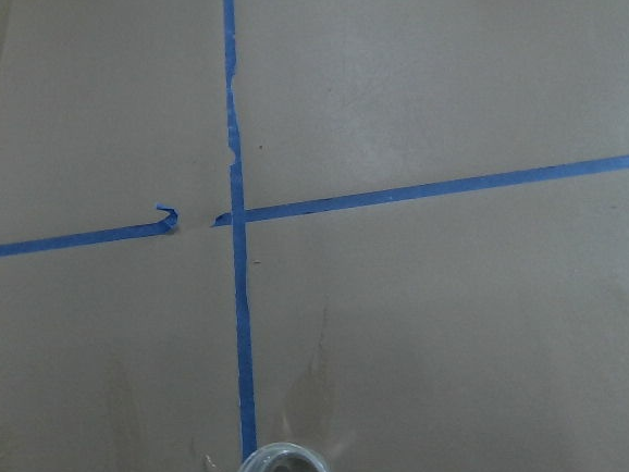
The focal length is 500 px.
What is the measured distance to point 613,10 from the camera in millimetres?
407

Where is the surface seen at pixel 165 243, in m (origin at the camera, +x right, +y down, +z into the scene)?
(-0.111, 0.005, 0.373)

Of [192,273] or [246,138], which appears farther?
[246,138]

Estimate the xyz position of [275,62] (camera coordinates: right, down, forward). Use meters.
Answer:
(-0.033, -0.147, 0.423)

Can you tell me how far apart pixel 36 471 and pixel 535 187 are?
15.27 inches

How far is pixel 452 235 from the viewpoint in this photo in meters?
0.353

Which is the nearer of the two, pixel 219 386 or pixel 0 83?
pixel 219 386

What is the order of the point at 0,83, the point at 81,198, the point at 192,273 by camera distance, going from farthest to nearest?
the point at 0,83 → the point at 81,198 → the point at 192,273

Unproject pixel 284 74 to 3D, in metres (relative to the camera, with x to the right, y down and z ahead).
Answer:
(-0.025, -0.135, 0.418)

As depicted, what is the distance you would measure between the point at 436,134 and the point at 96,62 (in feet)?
0.994

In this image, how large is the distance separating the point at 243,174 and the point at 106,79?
16.2 cm

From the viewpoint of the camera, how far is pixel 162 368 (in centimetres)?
34.0

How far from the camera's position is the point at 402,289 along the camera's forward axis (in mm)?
343

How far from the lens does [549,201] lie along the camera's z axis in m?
0.355

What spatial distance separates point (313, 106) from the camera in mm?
404

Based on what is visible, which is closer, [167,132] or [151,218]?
[151,218]

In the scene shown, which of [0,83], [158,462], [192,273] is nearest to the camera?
[158,462]

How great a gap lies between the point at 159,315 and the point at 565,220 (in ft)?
0.951

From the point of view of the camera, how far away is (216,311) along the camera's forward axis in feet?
1.149

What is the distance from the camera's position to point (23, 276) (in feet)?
1.230

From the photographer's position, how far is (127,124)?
0.415m

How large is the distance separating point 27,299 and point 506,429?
0.340 meters

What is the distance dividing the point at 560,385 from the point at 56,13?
20.61 inches
